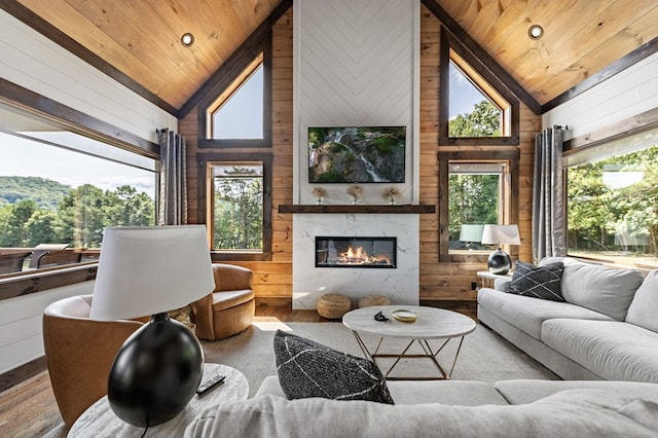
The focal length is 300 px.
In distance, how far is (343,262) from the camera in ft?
14.2

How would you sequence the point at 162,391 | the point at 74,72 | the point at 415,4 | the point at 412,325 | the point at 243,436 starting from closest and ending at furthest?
the point at 243,436
the point at 162,391
the point at 412,325
the point at 74,72
the point at 415,4

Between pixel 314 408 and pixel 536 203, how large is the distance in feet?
15.4

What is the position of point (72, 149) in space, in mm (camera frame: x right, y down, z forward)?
(-2527, -684, 2973)

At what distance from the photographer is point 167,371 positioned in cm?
98

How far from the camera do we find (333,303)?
386cm

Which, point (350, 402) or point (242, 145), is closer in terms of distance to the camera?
point (350, 402)

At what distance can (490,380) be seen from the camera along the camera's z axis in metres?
2.38

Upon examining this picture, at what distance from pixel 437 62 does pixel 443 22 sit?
57cm

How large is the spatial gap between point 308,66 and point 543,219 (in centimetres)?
391

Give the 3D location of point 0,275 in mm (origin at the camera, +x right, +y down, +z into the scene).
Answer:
(-2532, 432, 2326)

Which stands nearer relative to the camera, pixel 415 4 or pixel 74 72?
pixel 74 72

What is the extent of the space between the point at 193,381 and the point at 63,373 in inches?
47.6

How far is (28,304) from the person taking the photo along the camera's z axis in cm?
248

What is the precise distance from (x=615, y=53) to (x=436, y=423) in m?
4.46

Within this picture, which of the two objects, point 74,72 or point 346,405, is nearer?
point 346,405

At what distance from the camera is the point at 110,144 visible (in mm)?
3426

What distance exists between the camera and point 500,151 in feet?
14.6

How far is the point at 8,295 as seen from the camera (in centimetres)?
230

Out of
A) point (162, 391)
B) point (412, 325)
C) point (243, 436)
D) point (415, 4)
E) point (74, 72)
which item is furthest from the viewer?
point (415, 4)

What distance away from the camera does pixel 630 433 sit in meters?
0.61

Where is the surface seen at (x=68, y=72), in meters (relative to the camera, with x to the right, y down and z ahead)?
(-2.44, -1.37, 2.83)

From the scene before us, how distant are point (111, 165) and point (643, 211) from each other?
227 inches
